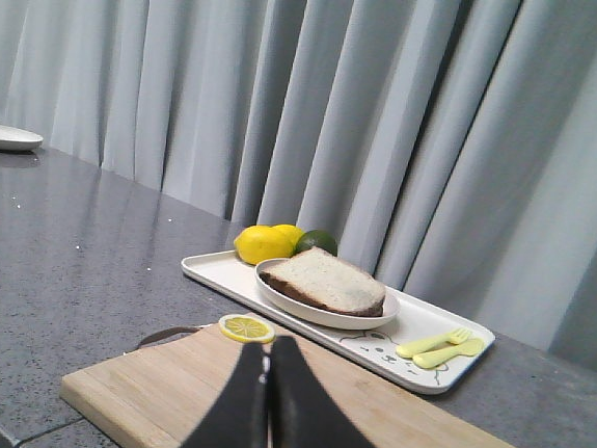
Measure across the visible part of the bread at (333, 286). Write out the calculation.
Physical size ≈ 14.1 cm
Endpoints: (282, 262), (382, 310)
Size in the image = √((382 − 282)² + (310 − 262)²) = 111 px
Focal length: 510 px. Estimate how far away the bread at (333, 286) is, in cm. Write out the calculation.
Depth = focal length × physical size ÷ size in the image = 510 × 14.1 ÷ 111 = 64.8 cm
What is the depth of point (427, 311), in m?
0.746
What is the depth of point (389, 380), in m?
0.525
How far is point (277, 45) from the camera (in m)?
0.963
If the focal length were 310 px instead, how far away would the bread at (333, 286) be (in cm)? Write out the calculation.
Depth = focal length × physical size ÷ size in the image = 310 × 14.1 ÷ 111 = 39.4 cm
